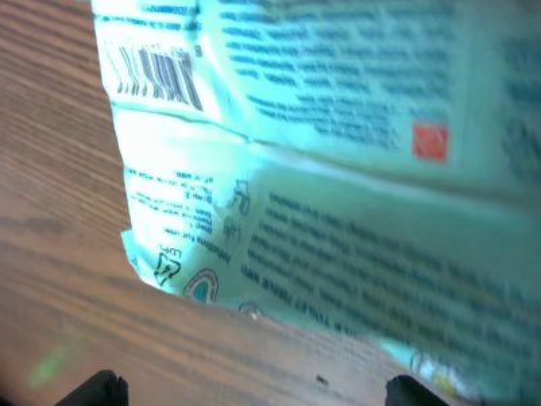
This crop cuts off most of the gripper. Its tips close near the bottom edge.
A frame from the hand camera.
in my own camera frame should I move up or down so I'm pointing straight at the white barcode label at (151, 68)
Return JSON. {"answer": "up"}
What is the lateral distance, with direction, from the gripper tips to the white barcode label at (151, 68)? Use centimetres. Return JSON. Positive means left. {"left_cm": 2.2}
By how much should the gripper move forward to bring its tips level with the white barcode label at (151, 68)? Use centimetres. Return JSON. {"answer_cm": 1.9}
